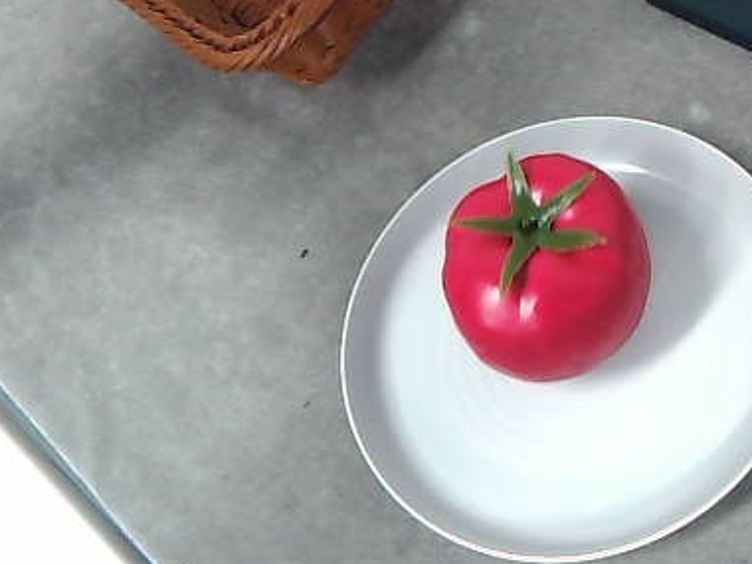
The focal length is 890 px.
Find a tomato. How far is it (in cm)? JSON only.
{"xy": [545, 268], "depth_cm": 30.9}
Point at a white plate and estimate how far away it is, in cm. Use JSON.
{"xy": [584, 466], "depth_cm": 34.5}
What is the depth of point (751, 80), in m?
0.37
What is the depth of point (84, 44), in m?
0.54
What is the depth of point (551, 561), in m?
0.32
